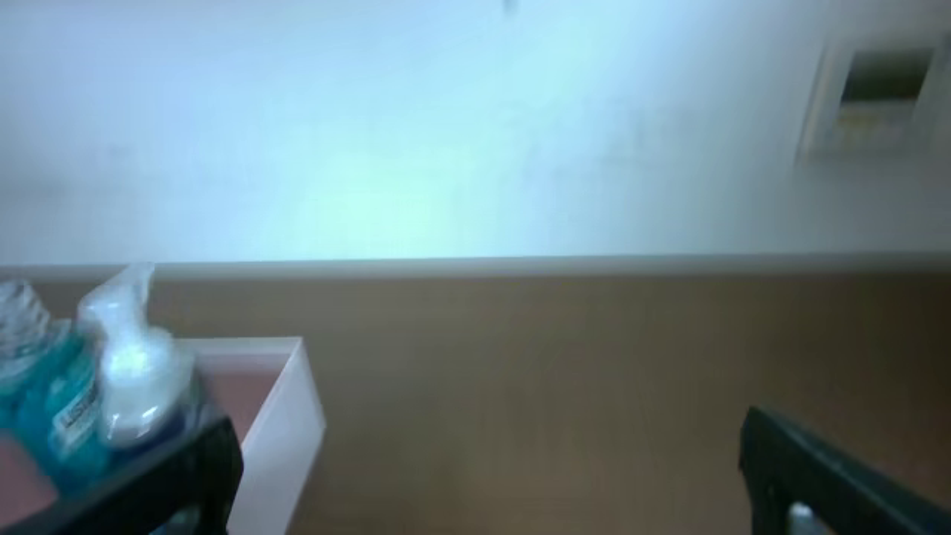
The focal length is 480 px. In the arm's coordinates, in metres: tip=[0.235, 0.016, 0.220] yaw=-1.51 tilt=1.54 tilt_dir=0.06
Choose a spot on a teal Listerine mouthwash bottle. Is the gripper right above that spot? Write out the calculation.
Teal Listerine mouthwash bottle: pixel (48, 364)
Going straight down, the gripper lands: below the image
Error right in the image: about -0.272 m
Error up in the image: about 0.173 m
Image right, in the arm's axes = (cos(yaw), sin(yaw)) = (cos(-1.51), sin(-1.51)) = (0.061, -0.998)
Image up, in the arm's axes = (-sin(yaw), cos(yaw)) = (0.998, 0.061)
Move = error right * image right + error up * image up = -0.272 * (0.061, -0.998) + 0.173 * (0.998, 0.061) = (0.156, 0.282) m
New position = tip + move = (0.235, 0.016) + (0.156, 0.282) = (0.391, 0.298) m
Distance to move = sqrt(0.156^2 + 0.282^2) = 0.322 m
Lined up (within 0.02 m)? 0.322 >= 0.02, so no
